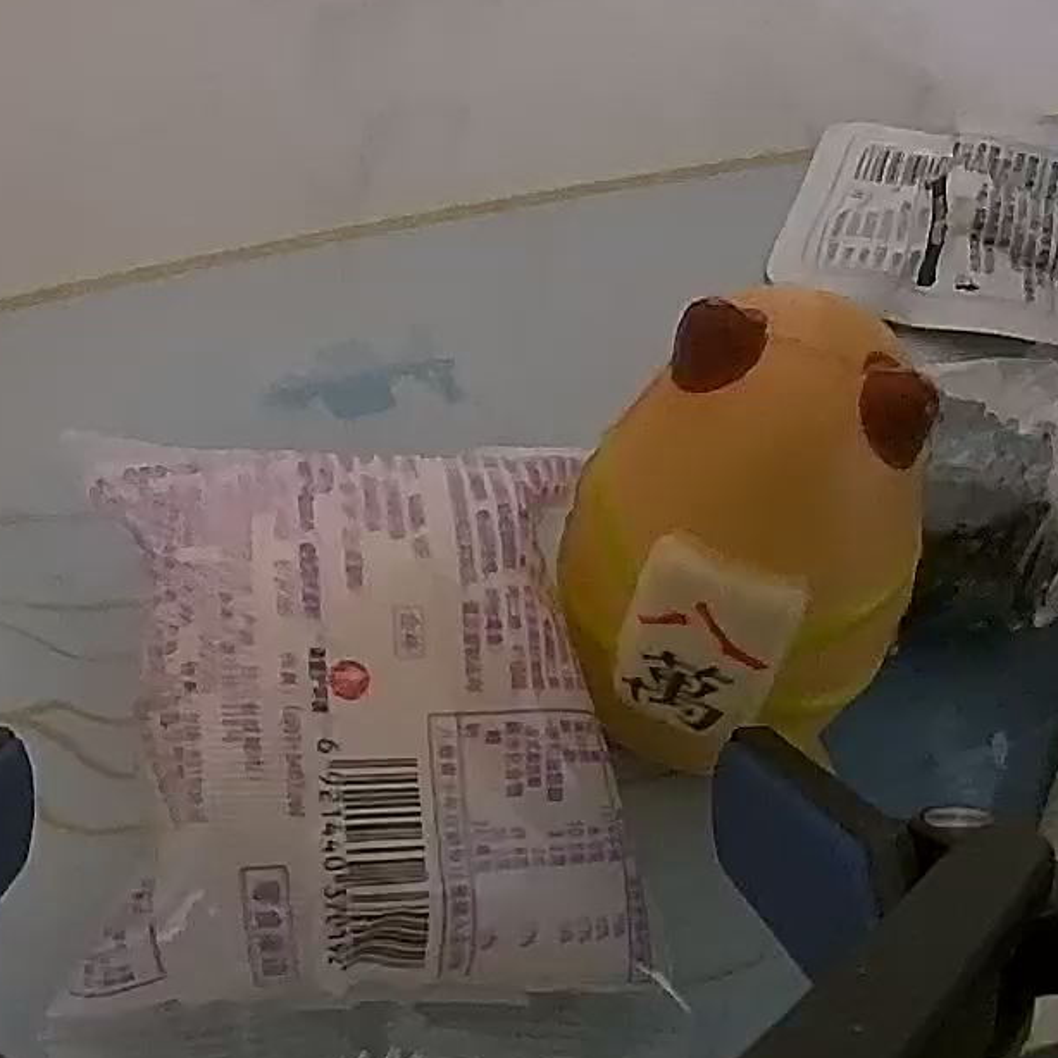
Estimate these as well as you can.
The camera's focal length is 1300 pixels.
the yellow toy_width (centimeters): 4.4
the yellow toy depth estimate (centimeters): 14.3
